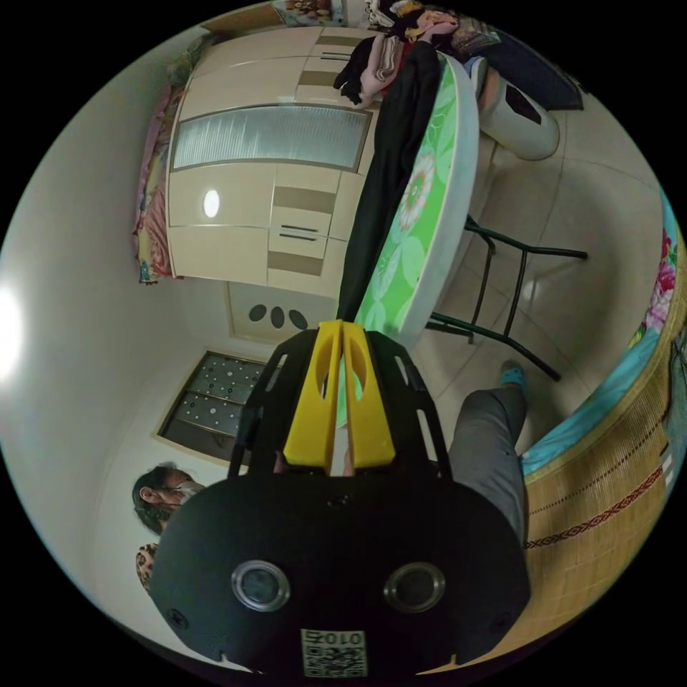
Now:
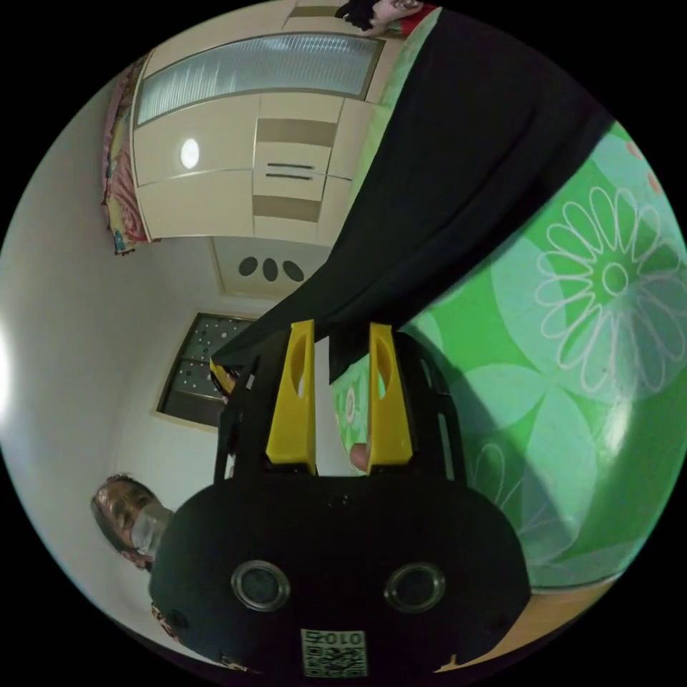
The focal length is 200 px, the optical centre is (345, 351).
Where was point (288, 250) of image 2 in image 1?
[294, 300]
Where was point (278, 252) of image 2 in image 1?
[285, 302]
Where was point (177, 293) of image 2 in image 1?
[189, 330]
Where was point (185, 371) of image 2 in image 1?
[189, 403]
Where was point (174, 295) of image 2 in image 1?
[185, 331]
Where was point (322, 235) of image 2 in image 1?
[324, 287]
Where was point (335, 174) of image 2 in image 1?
[334, 236]
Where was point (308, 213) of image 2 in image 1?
[312, 268]
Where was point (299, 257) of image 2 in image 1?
[304, 307]
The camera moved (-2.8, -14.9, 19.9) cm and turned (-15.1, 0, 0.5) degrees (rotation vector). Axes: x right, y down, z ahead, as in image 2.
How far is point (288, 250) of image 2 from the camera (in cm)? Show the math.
Match in image 1: (294, 300)
Lens distortion: too large to triangulate
Depth ≈ 220.6 cm
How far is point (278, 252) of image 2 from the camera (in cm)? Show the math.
Match in image 1: (285, 302)
Lens distortion: too large to triangulate
Depth ≈ 222.3 cm
